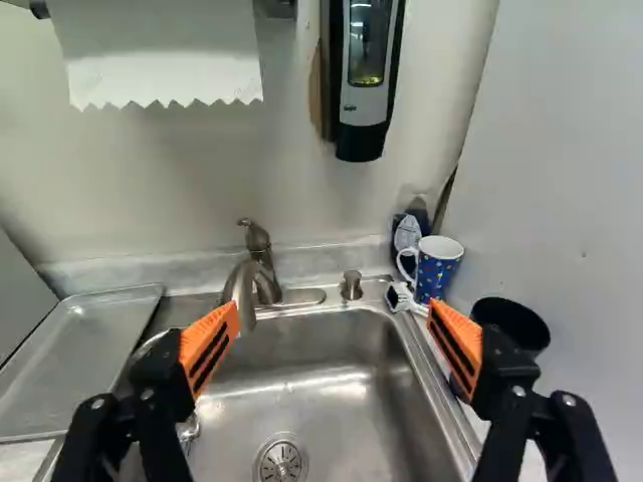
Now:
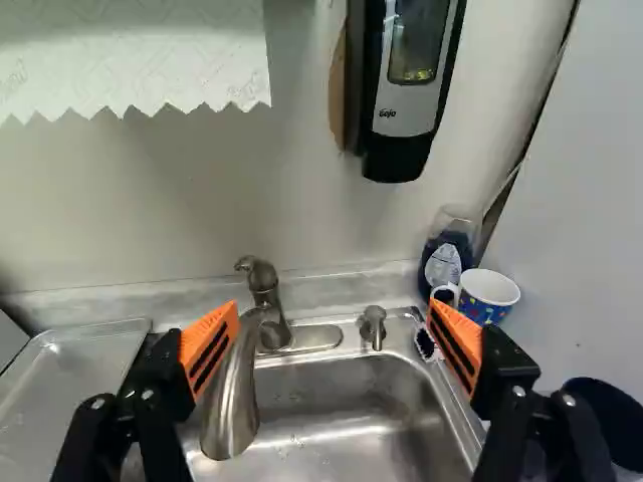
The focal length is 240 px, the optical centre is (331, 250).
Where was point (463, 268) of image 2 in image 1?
[422, 235]
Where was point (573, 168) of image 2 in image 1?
[493, 147]
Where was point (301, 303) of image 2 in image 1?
[291, 270]
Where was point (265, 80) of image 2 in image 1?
[259, 83]
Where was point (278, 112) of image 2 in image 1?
[269, 109]
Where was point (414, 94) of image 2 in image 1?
[369, 93]
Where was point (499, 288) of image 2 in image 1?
[447, 247]
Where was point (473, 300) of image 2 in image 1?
[427, 257]
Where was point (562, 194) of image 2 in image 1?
[487, 168]
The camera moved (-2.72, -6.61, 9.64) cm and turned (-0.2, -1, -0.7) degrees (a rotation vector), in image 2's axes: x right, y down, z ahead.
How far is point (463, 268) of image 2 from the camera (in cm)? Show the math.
In image 1: (422, 235)
Lens distortion: small
Corrected for the turn = (422, 235) rotated by (0.2, 1, 0.7) degrees = (427, 235)
Disparity in x = 427 - 463 = -36 px
Pixels from centre = 427 - 331 = 96 px
Depth = (focal length * move right - pixels from centre * move ahead) / disparity = (240 * (-2.72) - 96 * 9.64) / (-36) = (-652.8 - 925.44) / (-36) = -1578.24 / (-36) = 43.8 cm
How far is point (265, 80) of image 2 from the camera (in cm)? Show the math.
In image 1: (259, 83)
Lens distortion: small
Corrected for the turn = (259, 83) rotated by (0.2, 1, 0.7) degrees = (265, 82)
Disparity in y = 82 - 80 = 2 px, too small to triangulate
Estimated depth: about 17.1 cm
